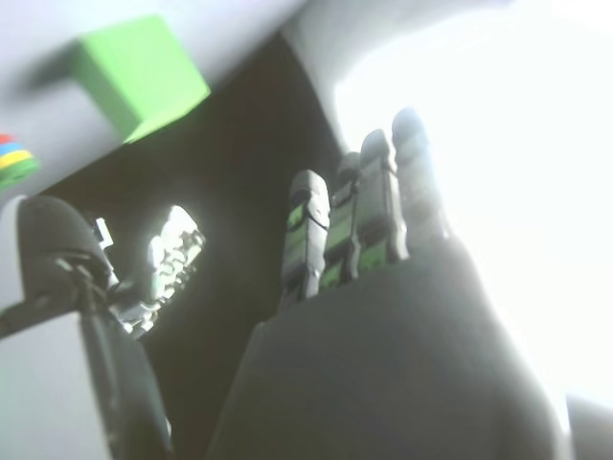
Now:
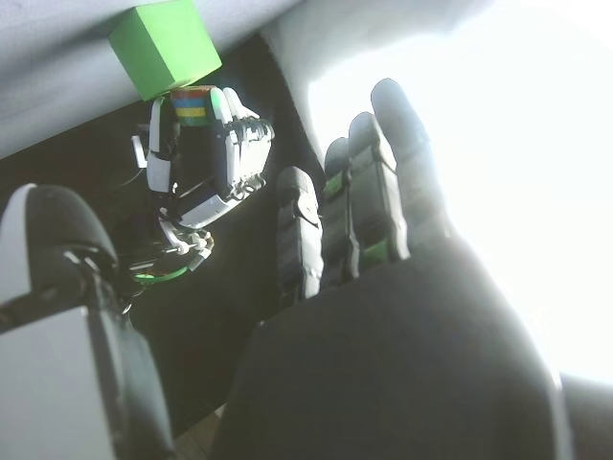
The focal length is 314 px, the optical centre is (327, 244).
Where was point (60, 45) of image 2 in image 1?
[17, 93]
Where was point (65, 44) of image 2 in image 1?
[22, 91]
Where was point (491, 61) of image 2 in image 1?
[571, 40]
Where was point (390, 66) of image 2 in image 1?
[430, 57]
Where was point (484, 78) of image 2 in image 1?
[559, 62]
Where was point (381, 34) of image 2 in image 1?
[417, 18]
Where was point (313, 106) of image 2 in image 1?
[342, 111]
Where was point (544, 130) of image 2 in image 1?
out of view
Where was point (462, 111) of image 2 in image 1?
[528, 107]
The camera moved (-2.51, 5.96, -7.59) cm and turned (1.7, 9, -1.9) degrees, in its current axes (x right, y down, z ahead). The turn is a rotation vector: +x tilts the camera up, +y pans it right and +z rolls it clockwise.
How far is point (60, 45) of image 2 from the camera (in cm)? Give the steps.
Same point in image 1: (17, 93)
Lens distortion: too large to triangulate
Depth by eye ≈ 26.4 cm
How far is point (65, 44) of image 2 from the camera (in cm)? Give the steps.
Same point in image 1: (22, 91)
Lens distortion: too large to triangulate
Depth by eye ≈ 26.6 cm
